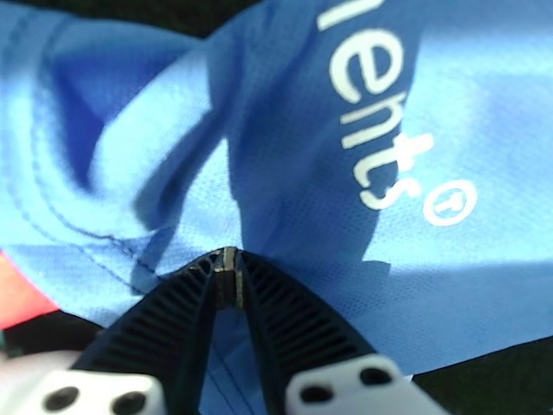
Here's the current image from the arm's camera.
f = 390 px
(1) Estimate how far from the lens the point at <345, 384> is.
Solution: 7.5 centimetres
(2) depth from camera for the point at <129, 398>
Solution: 7.1 centimetres
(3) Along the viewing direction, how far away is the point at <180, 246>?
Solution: 12.0 centimetres
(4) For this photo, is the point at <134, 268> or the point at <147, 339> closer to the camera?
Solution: The point at <147, 339>
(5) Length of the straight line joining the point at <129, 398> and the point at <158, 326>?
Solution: 2.1 centimetres
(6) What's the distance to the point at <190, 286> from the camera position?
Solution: 10.6 centimetres
